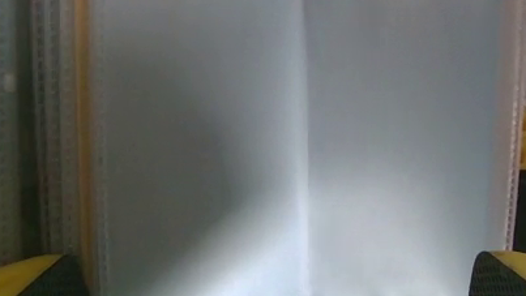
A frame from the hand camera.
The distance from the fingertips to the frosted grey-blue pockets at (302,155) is 3.8 centimetres.
